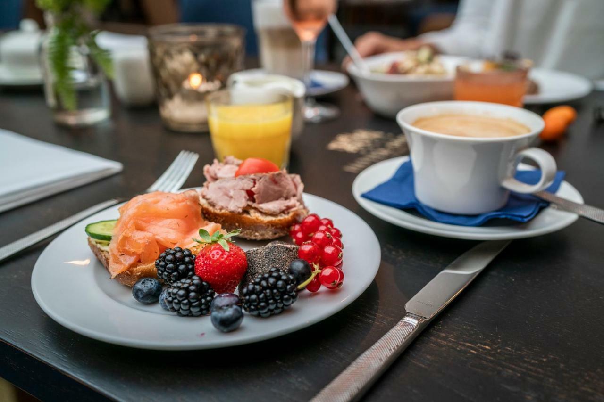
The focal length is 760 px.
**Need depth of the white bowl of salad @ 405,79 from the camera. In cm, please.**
80.7 cm

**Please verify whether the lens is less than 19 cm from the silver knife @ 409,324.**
no

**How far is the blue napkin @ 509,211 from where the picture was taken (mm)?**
567 mm

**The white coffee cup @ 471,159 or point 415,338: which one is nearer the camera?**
point 415,338

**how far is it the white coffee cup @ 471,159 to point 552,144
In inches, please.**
9.9 in

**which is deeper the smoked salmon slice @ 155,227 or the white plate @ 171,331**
the smoked salmon slice

